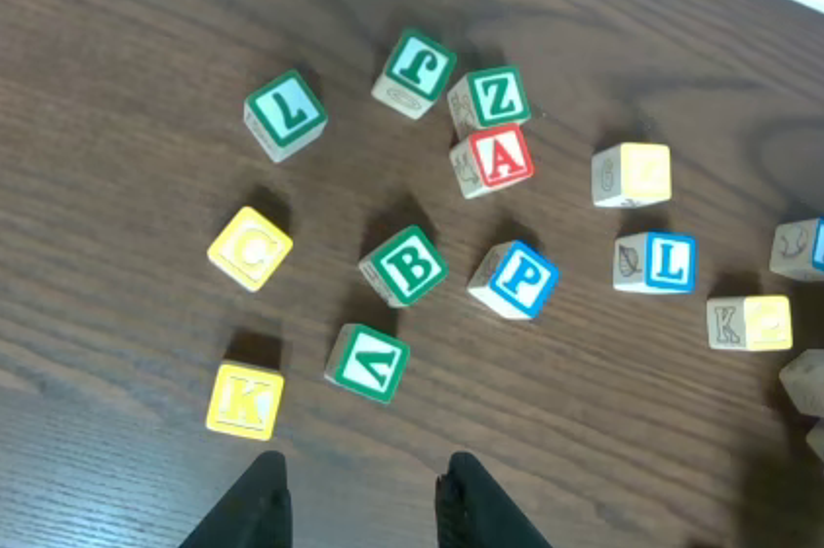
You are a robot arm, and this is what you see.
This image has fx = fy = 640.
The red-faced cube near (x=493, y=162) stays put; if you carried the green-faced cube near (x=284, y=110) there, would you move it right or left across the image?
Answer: Right.
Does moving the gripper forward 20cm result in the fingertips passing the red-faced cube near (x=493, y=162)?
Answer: Nope.
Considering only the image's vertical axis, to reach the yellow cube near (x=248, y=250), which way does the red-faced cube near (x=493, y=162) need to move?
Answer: Down.
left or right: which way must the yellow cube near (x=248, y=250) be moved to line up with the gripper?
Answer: Right.
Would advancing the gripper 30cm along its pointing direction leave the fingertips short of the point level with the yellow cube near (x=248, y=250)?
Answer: Nope.
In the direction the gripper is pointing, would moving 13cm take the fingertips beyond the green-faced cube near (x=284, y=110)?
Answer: Nope.
